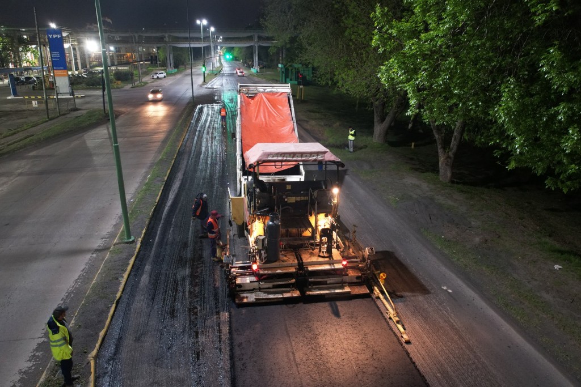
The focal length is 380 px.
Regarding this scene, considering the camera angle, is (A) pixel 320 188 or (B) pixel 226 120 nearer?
(A) pixel 320 188

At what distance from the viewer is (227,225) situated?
12.5 m

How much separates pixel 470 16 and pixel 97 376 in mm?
12207

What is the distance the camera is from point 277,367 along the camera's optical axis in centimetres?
681

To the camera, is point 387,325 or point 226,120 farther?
point 226,120

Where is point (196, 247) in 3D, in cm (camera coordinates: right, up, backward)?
(-275, -157, -1100)

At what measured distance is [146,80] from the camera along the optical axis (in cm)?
6425

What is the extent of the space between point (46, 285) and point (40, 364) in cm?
296

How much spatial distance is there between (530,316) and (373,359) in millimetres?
3888

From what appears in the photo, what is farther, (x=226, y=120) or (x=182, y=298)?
(x=226, y=120)

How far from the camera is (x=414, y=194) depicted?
598 inches

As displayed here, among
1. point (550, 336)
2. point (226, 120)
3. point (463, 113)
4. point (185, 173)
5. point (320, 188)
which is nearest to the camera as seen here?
point (550, 336)

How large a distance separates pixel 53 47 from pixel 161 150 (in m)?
23.7

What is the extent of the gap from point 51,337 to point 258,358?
3.46 meters

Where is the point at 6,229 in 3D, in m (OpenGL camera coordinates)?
(-9.24, -1.18, -12.32)

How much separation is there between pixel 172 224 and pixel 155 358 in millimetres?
5988

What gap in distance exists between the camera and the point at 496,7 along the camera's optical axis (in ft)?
35.3

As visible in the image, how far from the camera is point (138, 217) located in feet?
42.1

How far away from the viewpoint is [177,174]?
1728 cm

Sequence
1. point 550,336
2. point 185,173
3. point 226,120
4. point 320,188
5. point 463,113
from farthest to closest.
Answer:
1. point 226,120
2. point 185,173
3. point 463,113
4. point 320,188
5. point 550,336

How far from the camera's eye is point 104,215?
44.0 ft

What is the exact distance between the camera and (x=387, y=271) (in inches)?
391

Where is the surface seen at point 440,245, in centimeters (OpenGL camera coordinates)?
(446, -155, -1124)
